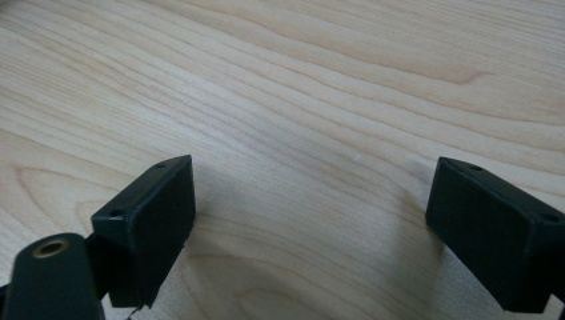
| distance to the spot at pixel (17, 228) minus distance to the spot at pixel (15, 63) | -1.4 inches |
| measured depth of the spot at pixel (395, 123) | 4.7 inches |
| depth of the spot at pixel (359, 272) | 3.7 inches |
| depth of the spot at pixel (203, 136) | 4.6 inches |
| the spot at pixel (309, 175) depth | 4.3 inches |
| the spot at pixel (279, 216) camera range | 4.0 inches |
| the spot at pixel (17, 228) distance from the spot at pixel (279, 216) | 3.6 inches |
